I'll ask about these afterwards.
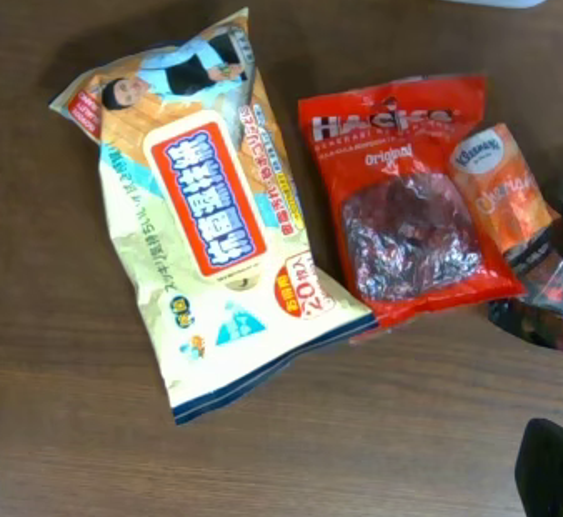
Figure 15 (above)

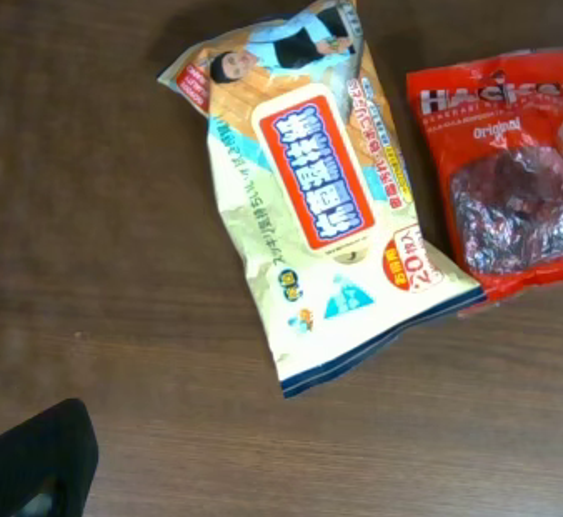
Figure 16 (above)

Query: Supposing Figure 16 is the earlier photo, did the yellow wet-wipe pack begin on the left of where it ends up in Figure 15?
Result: No
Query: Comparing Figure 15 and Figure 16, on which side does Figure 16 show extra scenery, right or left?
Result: Left
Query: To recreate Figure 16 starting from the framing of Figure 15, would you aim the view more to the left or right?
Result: Left
